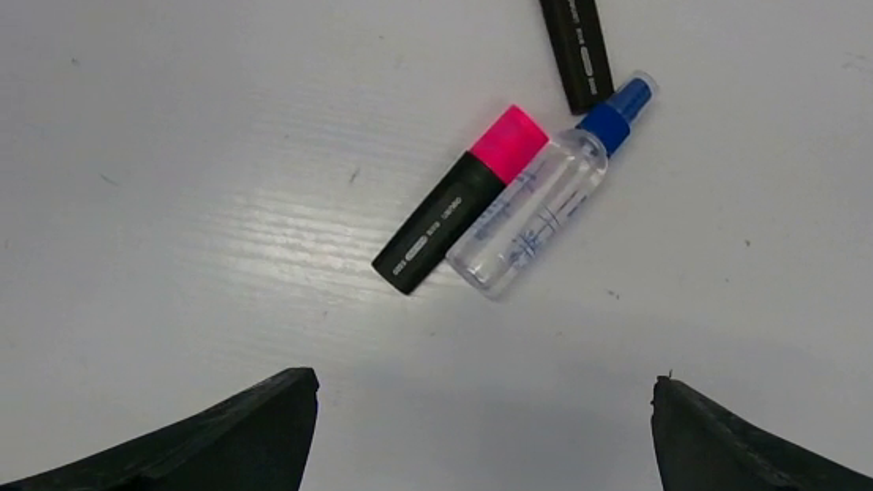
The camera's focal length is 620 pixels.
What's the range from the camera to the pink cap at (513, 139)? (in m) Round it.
Roughly 0.30 m.
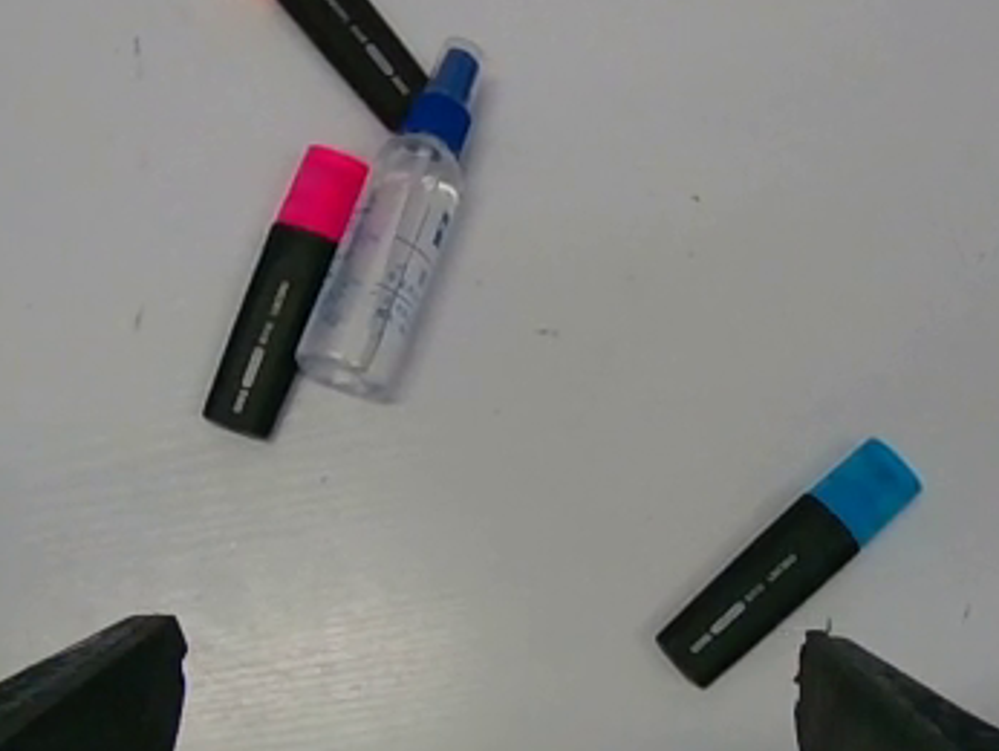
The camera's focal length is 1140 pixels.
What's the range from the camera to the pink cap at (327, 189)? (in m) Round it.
Roughly 0.39 m.
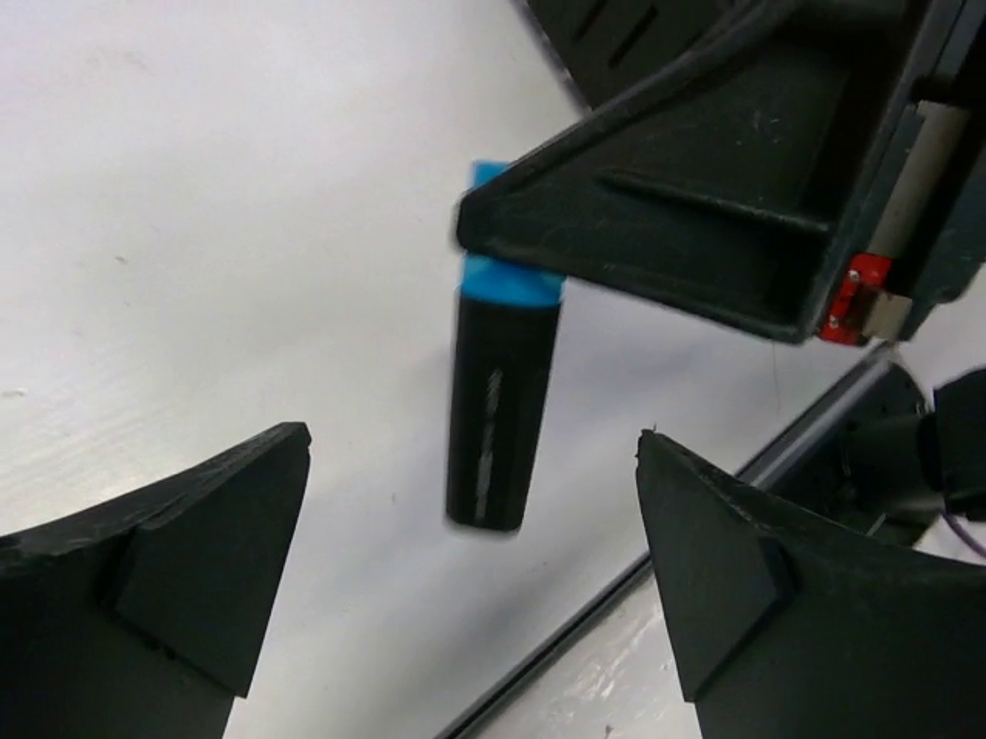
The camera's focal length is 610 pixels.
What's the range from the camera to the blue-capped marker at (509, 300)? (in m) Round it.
Roughly 0.14 m.
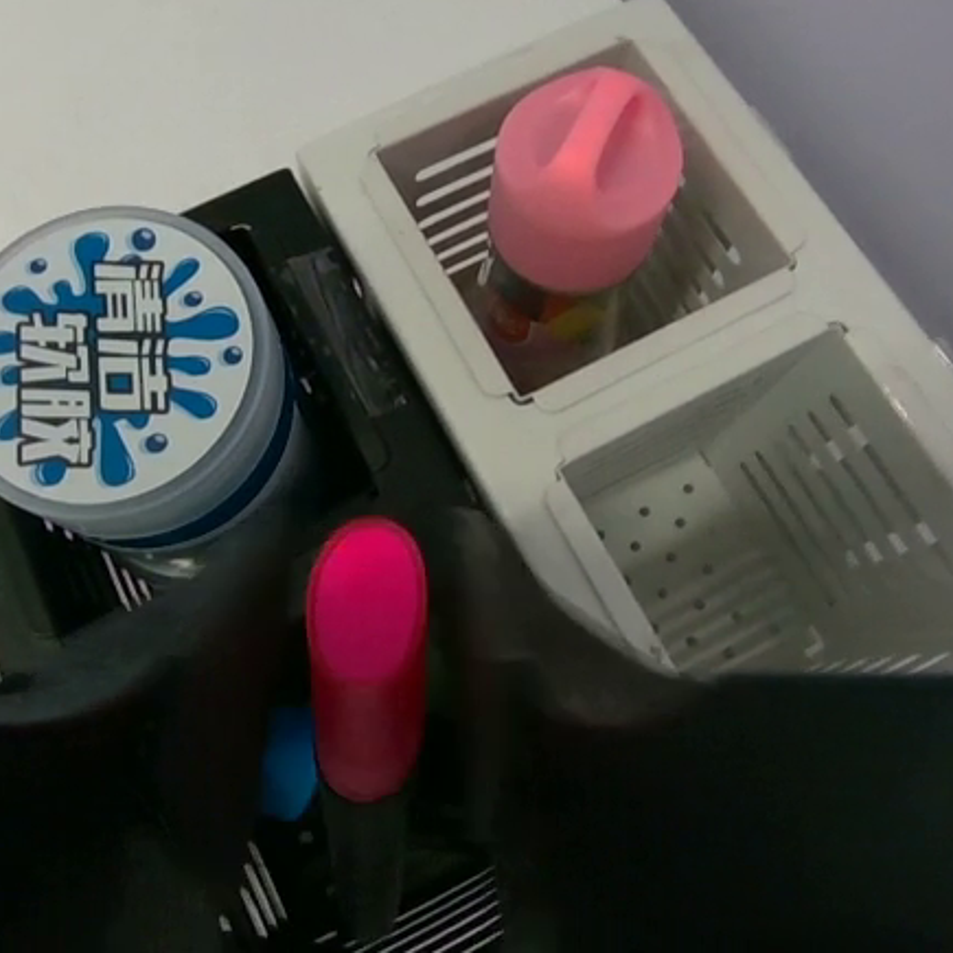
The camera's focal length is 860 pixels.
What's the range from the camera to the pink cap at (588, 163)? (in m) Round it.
Roughly 0.18 m.
